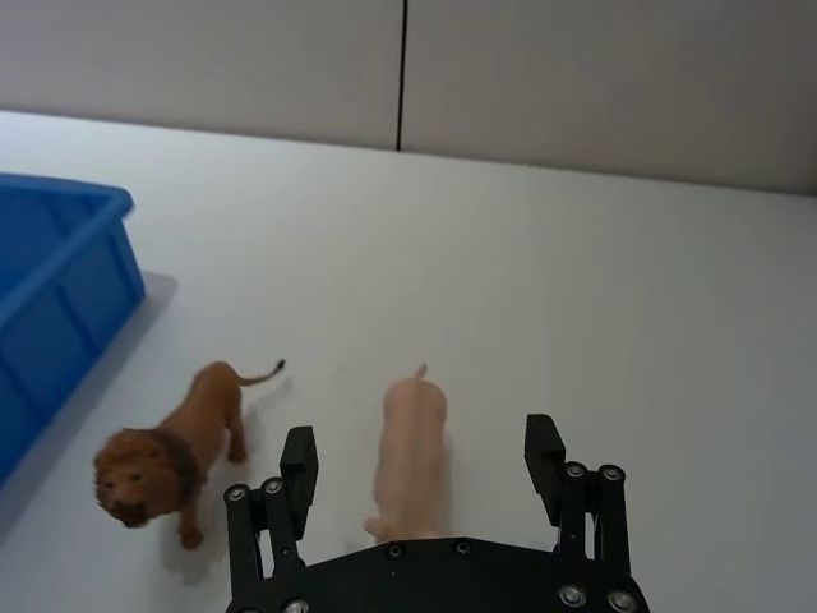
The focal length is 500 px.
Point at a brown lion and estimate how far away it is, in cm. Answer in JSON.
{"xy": [151, 471], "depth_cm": 17.2}
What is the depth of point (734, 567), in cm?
22.5
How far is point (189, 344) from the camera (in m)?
0.301
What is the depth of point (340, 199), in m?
0.434
